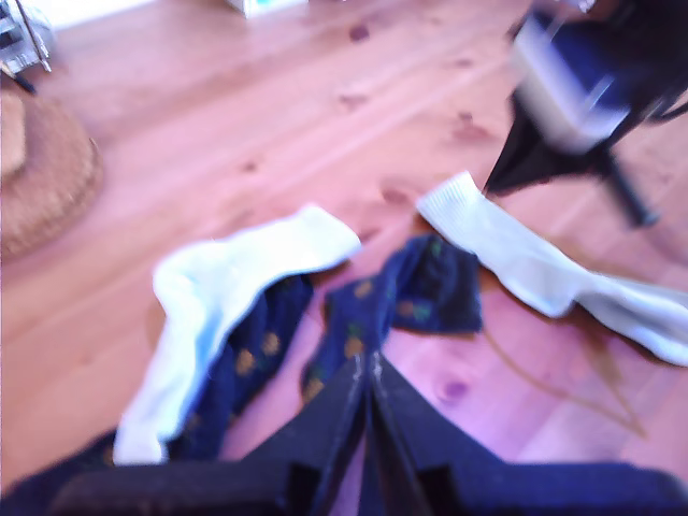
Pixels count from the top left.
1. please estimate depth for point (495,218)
About 41.0 centimetres
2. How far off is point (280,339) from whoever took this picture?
About 32.1 centimetres
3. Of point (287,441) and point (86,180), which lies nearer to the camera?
Point (287,441)
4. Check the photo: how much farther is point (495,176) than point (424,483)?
About 31.5 centimetres
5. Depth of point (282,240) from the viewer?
About 36.4 centimetres
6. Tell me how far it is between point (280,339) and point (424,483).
About 25.6 centimetres
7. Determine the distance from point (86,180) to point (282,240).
About 17.8 centimetres
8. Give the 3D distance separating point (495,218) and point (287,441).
About 35.7 centimetres
